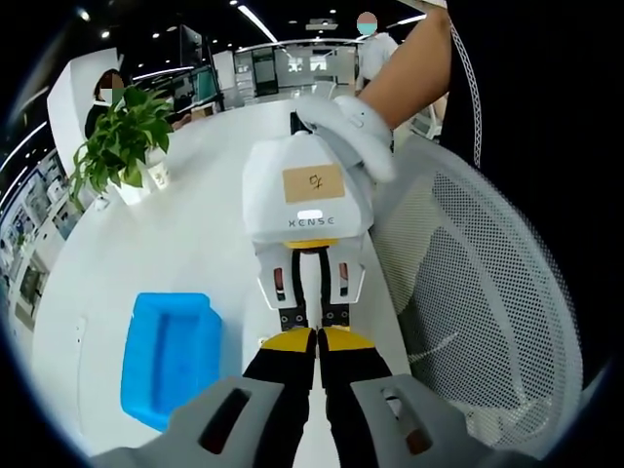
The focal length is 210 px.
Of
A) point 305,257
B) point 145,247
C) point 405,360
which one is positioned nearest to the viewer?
point 405,360

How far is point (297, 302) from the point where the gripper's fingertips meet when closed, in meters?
0.045

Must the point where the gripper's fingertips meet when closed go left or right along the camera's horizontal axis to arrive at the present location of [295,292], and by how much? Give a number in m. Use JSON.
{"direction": "left", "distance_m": 0.019}

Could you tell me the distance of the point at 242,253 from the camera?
0.299 metres

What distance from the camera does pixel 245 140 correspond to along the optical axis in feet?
2.173

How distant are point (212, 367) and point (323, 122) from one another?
240 millimetres

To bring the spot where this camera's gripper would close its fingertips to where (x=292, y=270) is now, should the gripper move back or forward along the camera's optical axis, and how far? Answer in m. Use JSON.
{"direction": "forward", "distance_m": 0.039}

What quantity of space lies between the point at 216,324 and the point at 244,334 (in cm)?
3.5

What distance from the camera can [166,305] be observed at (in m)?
0.203

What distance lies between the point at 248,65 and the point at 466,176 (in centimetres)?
606.5

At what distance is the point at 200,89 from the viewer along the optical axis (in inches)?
41.78

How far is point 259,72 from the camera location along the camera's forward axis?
412.6 cm

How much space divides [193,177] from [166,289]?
366mm

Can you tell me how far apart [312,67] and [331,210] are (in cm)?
599.3

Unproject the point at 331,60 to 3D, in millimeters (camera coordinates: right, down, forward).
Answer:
(391, -4568, 3985)

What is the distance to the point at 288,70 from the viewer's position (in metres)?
4.183

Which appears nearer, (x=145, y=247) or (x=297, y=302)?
(x=297, y=302)

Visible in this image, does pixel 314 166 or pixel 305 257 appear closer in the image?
pixel 314 166

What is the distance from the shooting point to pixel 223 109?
4.476 ft

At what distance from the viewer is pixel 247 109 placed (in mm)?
1188

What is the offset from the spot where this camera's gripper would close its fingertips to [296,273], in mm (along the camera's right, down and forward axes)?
(-19, -28, 45)

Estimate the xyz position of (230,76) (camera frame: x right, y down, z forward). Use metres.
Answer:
(-2.252, -4.162, 3.889)

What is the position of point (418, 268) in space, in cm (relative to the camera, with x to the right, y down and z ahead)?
(13.9, 4.6, 25.2)

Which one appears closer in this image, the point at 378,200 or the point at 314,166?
the point at 314,166

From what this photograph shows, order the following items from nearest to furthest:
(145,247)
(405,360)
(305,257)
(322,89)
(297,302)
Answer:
1. (297,302)
2. (405,360)
3. (305,257)
4. (145,247)
5. (322,89)

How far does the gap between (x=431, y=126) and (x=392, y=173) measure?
6.492ft

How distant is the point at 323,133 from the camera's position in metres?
0.091
